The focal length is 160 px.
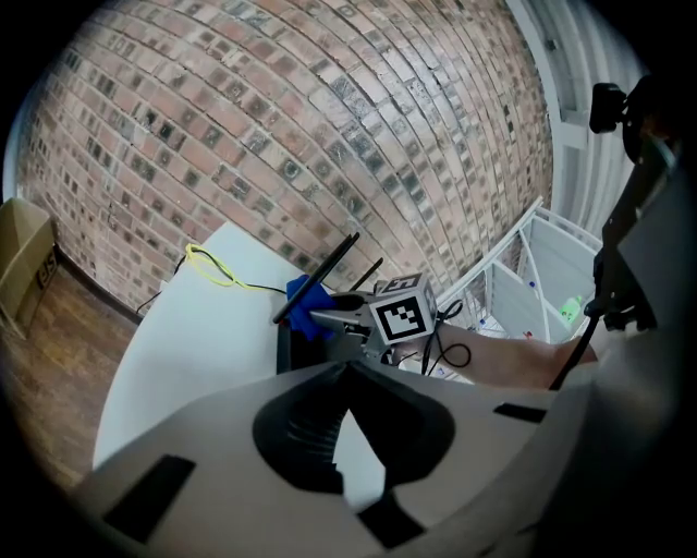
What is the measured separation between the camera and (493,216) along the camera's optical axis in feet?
2.135

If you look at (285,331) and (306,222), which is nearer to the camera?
(285,331)

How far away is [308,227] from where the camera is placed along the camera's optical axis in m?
0.473

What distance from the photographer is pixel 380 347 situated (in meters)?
0.221

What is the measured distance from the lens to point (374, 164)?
412mm

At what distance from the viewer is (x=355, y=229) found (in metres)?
0.519

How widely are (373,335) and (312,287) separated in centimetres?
12.3

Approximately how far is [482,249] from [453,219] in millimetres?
370

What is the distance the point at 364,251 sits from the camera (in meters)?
0.576

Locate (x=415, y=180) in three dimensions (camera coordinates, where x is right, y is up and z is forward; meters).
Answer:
(0.216, 0.312, 0.467)

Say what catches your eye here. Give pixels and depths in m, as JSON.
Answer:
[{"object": "router", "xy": [286, 348], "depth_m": 0.241}, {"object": "cloth", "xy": [309, 320], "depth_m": 0.281}]

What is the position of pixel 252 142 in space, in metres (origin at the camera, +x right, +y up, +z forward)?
(-0.236, 0.328, 0.300)

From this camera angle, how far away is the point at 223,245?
32.0cm

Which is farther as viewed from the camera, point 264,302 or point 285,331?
point 264,302

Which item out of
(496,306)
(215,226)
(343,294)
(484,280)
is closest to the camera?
(343,294)

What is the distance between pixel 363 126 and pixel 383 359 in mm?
542

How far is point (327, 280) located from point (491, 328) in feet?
5.980

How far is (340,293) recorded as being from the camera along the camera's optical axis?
0.321 metres
